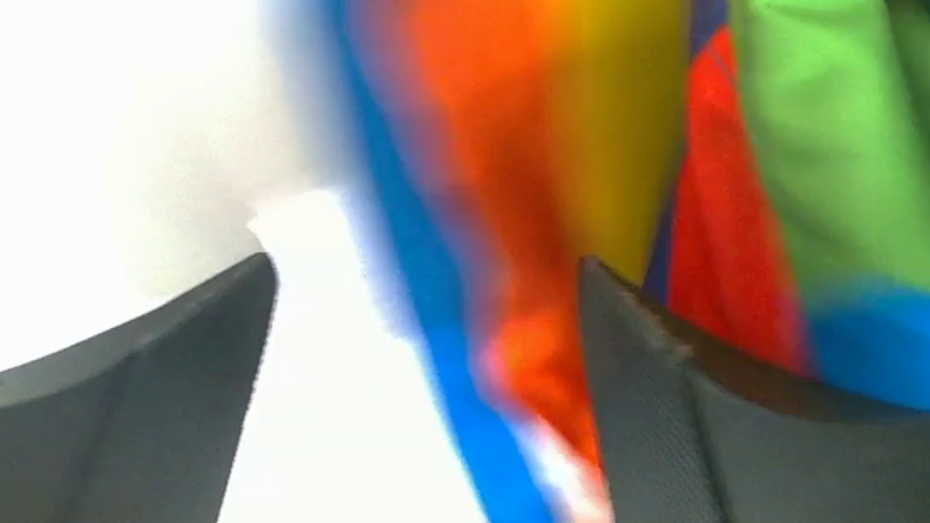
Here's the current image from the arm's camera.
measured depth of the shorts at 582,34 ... 6 inches
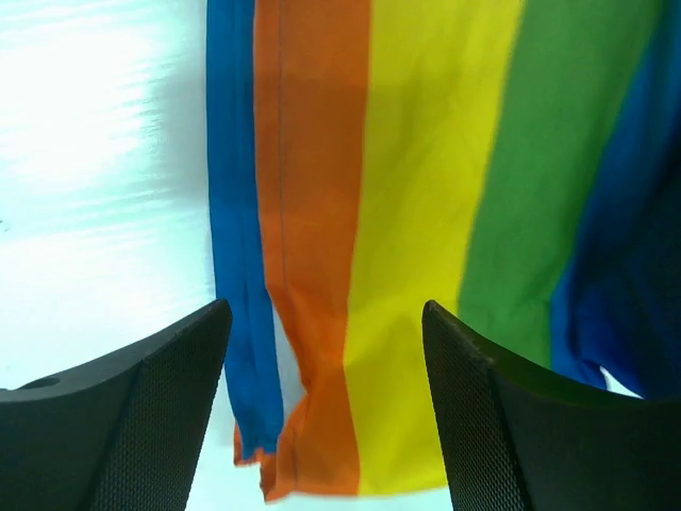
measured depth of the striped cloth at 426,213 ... 8 inches
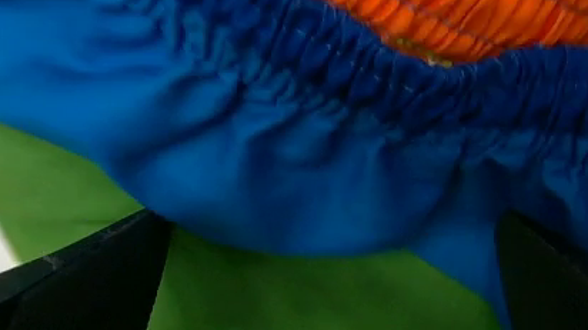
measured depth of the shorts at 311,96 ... 5 inches
